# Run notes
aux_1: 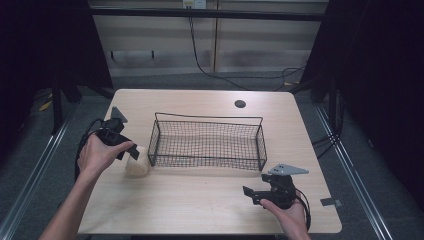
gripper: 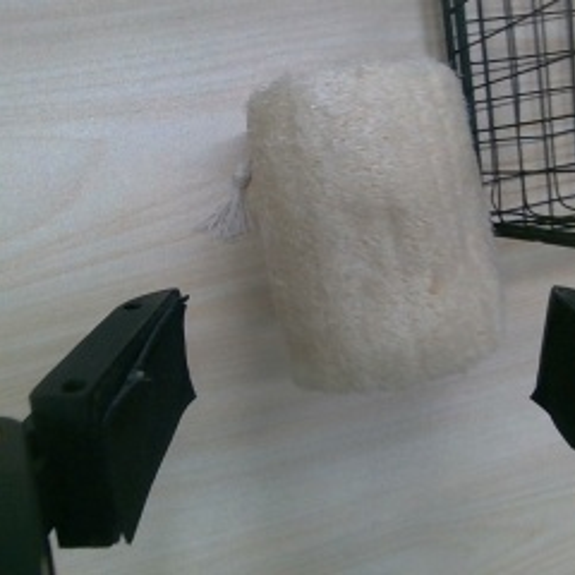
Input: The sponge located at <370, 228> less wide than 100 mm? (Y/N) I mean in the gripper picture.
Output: Y
